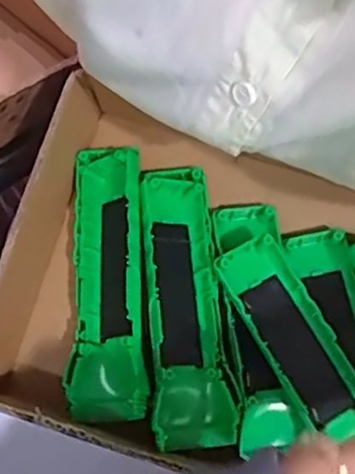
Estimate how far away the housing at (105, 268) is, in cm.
38.5
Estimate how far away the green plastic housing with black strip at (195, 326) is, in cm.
38.6
